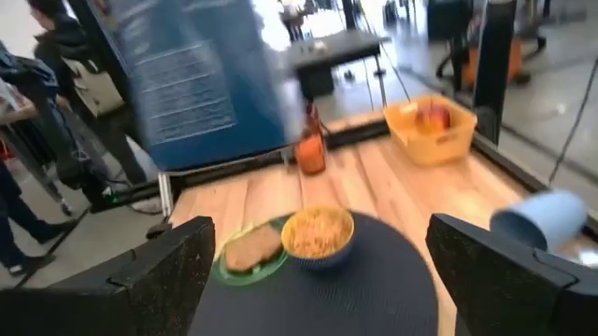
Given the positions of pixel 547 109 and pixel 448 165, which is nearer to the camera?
pixel 448 165

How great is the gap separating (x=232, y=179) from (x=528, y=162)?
1.849 m

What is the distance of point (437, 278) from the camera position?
42.1 centimetres

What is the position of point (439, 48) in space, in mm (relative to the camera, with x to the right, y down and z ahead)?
(1926, -1636, 4044)

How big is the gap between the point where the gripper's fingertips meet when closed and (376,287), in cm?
37.3

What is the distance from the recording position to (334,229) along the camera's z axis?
0.498 m

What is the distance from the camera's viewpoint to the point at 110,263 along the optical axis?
67 millimetres

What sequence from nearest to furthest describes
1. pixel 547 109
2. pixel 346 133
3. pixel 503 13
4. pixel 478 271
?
1. pixel 478 271
2. pixel 346 133
3. pixel 503 13
4. pixel 547 109

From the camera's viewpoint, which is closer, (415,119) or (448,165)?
(448,165)

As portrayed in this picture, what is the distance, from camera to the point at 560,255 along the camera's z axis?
405mm

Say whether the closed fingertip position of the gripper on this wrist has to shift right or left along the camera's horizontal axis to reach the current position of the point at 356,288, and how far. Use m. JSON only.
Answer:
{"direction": "right", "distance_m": 0.077}

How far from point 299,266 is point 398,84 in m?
3.274

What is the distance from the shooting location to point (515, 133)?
2.093m

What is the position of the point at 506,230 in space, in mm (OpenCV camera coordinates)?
(297, 86, 424)

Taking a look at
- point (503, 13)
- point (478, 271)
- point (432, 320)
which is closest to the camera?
point (478, 271)

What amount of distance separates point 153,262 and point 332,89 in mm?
3834

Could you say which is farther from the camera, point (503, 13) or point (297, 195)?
point (503, 13)

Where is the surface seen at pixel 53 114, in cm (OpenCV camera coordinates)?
(-60.0, -13.7, 74.0)

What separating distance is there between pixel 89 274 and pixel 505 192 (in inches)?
24.41

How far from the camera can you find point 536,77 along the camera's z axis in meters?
2.736

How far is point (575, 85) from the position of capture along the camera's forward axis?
7.976ft

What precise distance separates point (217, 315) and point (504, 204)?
50.0cm

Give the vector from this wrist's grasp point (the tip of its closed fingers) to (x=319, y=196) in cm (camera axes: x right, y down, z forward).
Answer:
(3.8, 4.0, 54.8)

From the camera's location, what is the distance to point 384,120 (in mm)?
836

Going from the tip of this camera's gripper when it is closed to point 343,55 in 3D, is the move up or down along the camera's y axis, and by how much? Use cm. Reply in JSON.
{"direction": "up", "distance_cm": 45.8}

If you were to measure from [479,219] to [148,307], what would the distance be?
541 mm

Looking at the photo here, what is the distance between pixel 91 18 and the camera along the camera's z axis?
61.7 centimetres
